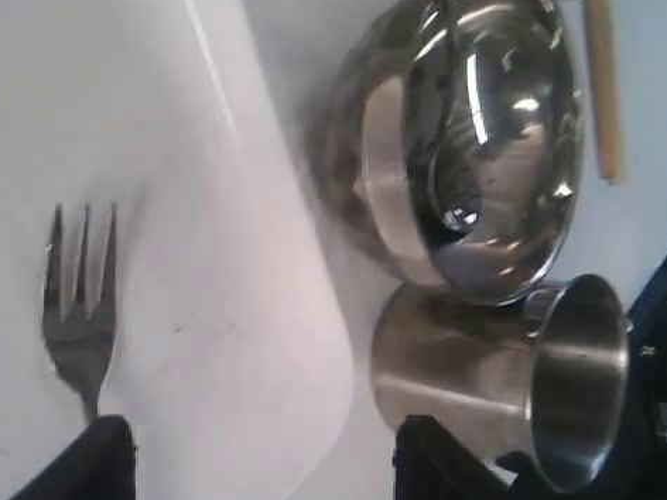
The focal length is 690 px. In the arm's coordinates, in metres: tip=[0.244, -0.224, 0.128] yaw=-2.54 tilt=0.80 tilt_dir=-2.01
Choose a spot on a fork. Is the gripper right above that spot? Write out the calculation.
Fork: pixel (82, 314)
Spot straight below the gripper: (30, 398)
Offset right in the image: about 0.014 m
Offset up in the image: about 0.023 m
Image right, in the arm's axes = (cos(yaw), sin(yaw)) = (cos(-2.54), sin(-2.54)) = (-0.824, -0.566)
Image up, in the arm's axes = (-sin(yaw), cos(yaw)) = (0.566, -0.824)
Move = offset right * image right + offset up * image up = 0.014 * (-0.824, -0.566) + 0.023 * (0.566, -0.824) = (0.001, -0.027) m
Target = tip + move = (0.244, -0.224) + (0.001, -0.027) = (0.245, -0.251) m
Distance to move = sqrt(0.001^2 + (-0.027)^2) = 0.027 m
Lined up (within 0.02 m)? 0.027 >= 0.02, so no
